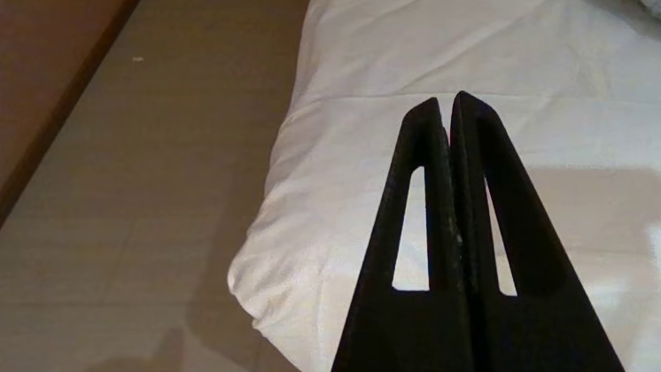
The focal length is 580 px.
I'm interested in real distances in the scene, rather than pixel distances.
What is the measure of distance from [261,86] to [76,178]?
45.2 centimetres

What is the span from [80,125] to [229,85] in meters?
0.349

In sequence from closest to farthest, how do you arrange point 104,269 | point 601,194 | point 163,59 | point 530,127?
point 601,194, point 530,127, point 104,269, point 163,59

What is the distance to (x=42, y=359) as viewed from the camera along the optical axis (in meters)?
1.045

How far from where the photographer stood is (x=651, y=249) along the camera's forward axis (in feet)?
1.295

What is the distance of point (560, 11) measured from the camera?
1.856 ft

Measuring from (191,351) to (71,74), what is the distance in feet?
2.585

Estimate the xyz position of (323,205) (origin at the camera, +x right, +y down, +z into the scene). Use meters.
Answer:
(-0.004, 0.015, 0.454)

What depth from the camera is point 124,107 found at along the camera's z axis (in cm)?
142.6

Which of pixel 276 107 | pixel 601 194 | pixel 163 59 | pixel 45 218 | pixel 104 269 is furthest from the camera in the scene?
pixel 163 59

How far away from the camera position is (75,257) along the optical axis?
1.167 metres

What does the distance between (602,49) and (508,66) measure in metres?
0.098

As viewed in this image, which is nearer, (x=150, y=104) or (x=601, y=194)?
(x=601, y=194)

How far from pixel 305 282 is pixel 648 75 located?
0.354m

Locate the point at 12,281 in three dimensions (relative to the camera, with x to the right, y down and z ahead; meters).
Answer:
(-0.584, 0.174, 1.154)

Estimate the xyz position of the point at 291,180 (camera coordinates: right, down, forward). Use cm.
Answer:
(-3.0, -0.5, 47.6)

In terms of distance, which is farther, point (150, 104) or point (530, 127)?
point (150, 104)

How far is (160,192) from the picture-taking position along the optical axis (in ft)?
4.081

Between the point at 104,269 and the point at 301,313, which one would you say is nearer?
the point at 301,313

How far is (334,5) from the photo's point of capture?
24.77 inches

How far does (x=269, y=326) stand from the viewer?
0.503m

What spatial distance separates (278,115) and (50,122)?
509mm

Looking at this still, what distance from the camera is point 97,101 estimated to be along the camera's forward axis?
1.450 metres
